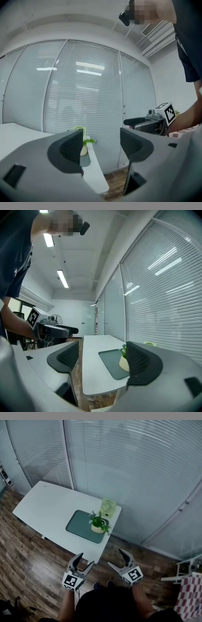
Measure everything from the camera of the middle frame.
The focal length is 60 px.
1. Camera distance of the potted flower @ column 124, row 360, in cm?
26.3 centimetres.
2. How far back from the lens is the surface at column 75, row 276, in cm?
282.5 centimetres.
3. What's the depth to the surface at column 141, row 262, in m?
0.534 metres.
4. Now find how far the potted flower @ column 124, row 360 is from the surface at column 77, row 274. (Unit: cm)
355.0 centimetres.
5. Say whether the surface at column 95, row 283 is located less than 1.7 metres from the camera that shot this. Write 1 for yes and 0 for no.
0
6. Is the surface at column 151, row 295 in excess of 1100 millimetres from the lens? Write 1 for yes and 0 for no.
0
